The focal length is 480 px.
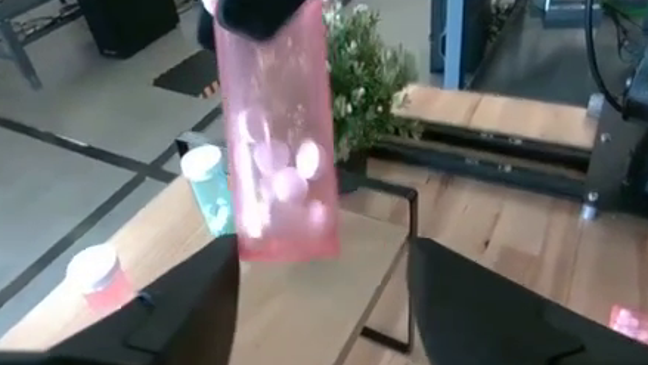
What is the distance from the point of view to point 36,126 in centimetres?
251.9

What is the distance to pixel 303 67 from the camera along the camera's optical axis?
0.116 meters

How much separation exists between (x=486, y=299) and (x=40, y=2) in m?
3.574

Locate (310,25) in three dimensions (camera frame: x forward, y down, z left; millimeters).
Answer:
(117, -38, 3)

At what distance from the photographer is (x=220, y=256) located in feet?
0.294

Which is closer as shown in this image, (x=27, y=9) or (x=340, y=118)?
(x=340, y=118)

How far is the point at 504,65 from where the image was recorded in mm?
2156

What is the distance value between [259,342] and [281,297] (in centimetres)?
3.1

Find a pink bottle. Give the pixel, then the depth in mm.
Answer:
(279, 160), 117 mm

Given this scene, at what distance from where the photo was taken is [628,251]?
460mm

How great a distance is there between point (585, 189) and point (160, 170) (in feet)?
6.072

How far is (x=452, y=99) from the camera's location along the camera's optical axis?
27.01 inches

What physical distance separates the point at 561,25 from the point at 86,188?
2.224 metres

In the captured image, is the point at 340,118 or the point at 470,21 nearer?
the point at 340,118

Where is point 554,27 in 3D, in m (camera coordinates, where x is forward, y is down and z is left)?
(2.215, -0.700, -1.034)

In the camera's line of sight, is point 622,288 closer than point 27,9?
Yes

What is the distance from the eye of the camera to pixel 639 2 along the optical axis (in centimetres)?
215.2

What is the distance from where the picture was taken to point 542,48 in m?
2.236
